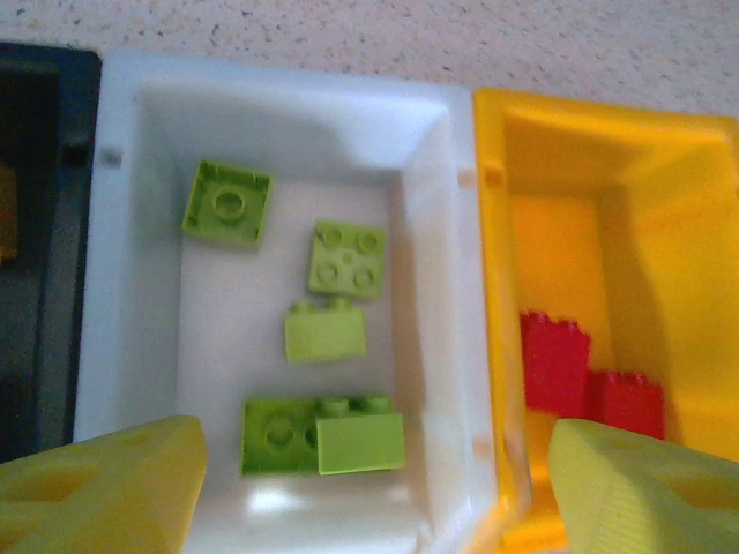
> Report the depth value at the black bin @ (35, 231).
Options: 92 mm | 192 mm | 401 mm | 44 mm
192 mm
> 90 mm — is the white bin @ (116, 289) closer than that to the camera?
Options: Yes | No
No
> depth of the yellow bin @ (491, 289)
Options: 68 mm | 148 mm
148 mm
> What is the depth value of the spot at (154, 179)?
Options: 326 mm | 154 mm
154 mm
